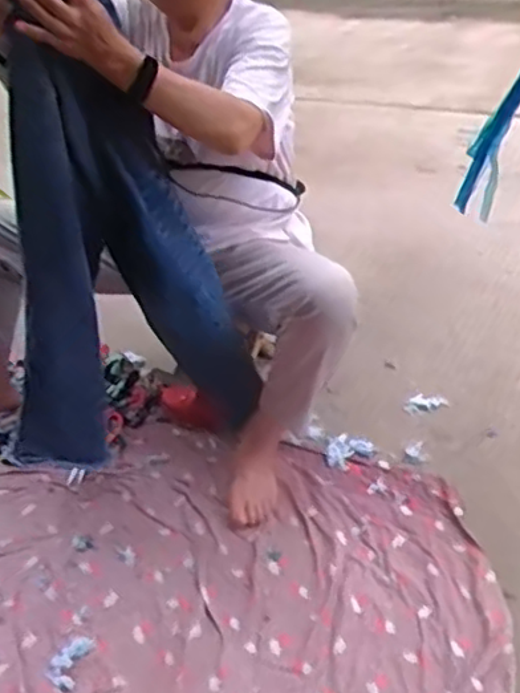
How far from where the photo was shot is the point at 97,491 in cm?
153.2

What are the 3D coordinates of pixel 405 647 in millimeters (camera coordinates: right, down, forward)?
(225, 465, 1193)

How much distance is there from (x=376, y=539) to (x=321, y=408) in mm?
446

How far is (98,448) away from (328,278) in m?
0.58

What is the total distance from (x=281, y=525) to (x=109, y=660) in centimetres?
38.9

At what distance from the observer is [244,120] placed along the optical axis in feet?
4.15

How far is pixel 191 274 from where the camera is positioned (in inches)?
53.51

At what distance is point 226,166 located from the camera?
1461 millimetres

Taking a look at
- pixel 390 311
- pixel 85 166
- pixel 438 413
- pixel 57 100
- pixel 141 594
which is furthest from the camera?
pixel 390 311

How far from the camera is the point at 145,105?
1140mm

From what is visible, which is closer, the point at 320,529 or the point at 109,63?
the point at 109,63

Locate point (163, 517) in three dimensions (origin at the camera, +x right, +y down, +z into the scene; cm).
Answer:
(-17.6, 31.4, 144.3)

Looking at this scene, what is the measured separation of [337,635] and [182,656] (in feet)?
0.79

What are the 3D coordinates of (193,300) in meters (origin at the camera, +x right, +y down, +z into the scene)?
(-0.118, -0.081, 1.399)

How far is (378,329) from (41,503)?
0.90 meters

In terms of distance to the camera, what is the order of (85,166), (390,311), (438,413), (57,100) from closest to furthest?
(57,100) < (85,166) < (438,413) < (390,311)

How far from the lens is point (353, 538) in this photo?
53.28 inches

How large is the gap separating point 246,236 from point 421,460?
1.792 ft

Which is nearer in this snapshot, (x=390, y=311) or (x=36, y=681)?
(x=36, y=681)

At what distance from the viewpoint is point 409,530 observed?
1371mm

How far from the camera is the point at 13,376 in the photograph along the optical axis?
1838 mm

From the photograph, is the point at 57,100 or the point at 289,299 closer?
the point at 57,100

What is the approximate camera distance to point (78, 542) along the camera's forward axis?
1.41 metres
